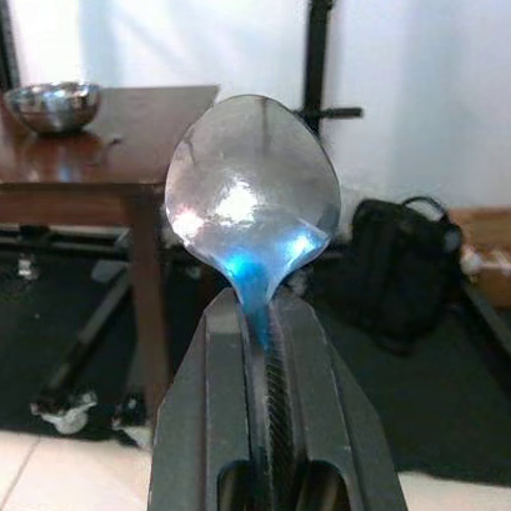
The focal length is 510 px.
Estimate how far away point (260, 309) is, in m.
0.101
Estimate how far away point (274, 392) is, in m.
0.078
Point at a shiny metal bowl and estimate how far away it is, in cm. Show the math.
Pixel: (64, 106)
Edge pixels: (11, 111), (99, 104)
Size in pixels = sqrt((99 - 11)**2 + (111 - 104)**2) = 88 px
Physical size ~ 14.2 cm
Distance from the camera = focal length * physical size / size in pixels = 510 * 14.2 / 88 = 82.3 cm
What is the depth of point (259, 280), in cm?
10.7
